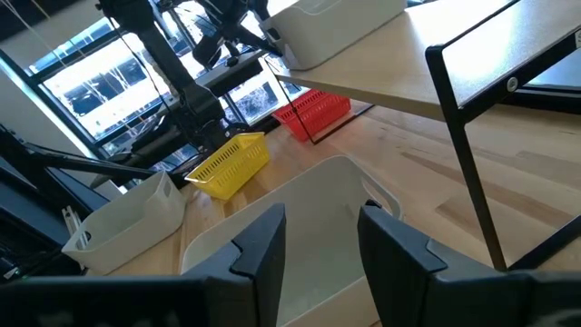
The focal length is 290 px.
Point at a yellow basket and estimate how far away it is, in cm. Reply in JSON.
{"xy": [239, 159], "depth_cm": 55.5}
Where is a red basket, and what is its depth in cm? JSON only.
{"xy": [321, 107], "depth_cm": 58.1}
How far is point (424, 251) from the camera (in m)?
0.069
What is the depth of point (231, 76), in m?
1.061
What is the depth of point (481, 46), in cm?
19.0
